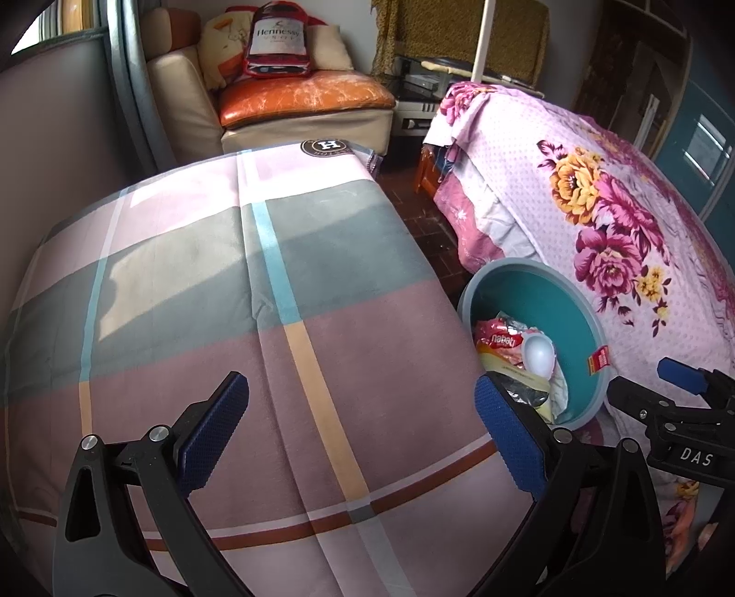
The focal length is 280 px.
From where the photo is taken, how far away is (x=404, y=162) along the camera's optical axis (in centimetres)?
127.5

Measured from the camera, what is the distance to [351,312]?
217 mm

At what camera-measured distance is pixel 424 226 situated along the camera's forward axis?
1014 mm

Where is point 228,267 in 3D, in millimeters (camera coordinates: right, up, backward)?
(-117, 28, -232)

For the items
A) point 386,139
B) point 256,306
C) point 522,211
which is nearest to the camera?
point 256,306

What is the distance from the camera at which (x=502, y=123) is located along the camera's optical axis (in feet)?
1.402

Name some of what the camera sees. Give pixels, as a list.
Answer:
- red bag [279, 42]

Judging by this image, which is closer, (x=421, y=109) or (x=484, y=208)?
(x=484, y=208)

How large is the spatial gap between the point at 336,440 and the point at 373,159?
0.418 metres

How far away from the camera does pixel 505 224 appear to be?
518mm

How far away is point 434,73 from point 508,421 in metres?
1.838

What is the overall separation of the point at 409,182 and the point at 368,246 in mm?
1051

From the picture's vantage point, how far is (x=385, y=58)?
106.0cm

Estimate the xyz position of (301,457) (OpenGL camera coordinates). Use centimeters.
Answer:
(-3.7, -9.9, -15.5)

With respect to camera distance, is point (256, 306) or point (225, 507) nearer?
point (225, 507)

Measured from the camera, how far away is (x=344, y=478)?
14.9cm

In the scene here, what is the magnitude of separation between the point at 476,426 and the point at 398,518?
8.3 centimetres

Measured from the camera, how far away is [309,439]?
16.2cm
